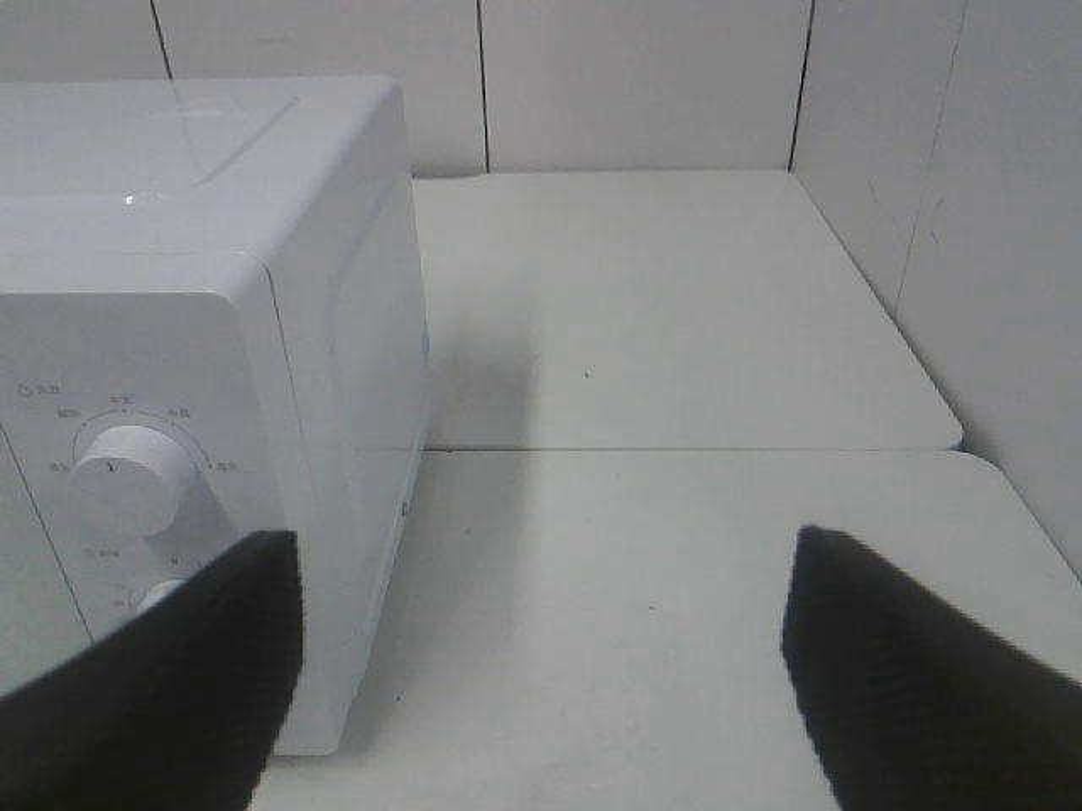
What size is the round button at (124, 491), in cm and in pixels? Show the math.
Actual size: about 3.9 cm
Edges: (106, 527), (158, 430)
Size in the image = sqrt((158 - 106)^2 + (527 - 430)^2) = 110 px
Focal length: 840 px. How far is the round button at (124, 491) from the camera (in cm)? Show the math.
Distance from the camera = focal length * actual size / size in the image = 840 * 3.9 / 110 = 29.8 cm
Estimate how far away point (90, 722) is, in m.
0.071
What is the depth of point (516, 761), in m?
0.408
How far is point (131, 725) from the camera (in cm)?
7.4
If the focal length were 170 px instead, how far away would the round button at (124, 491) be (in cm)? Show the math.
Distance from the camera = focal length * actual size / size in the image = 170 * 3.9 / 110 = 6.0 cm
